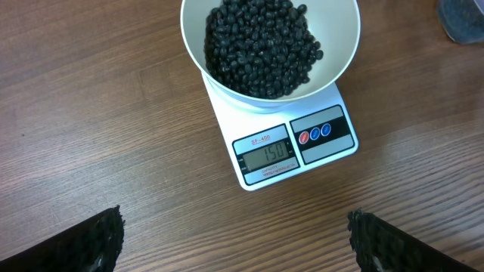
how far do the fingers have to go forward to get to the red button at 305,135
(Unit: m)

About 0.193 metres

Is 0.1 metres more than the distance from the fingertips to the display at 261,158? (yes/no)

No

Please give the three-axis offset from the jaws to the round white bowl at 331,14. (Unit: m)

0.096 metres to the right, 0.075 metres up and 0.223 metres forward

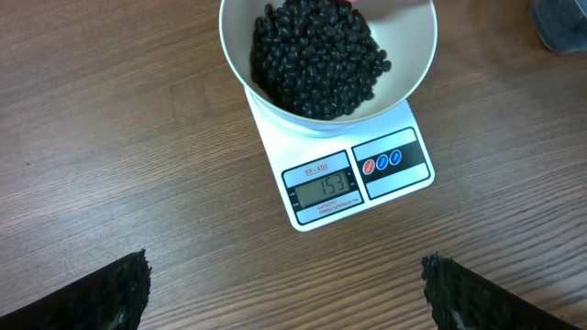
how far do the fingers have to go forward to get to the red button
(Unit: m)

About 0.193 metres

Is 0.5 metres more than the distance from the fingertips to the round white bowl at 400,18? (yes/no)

Yes

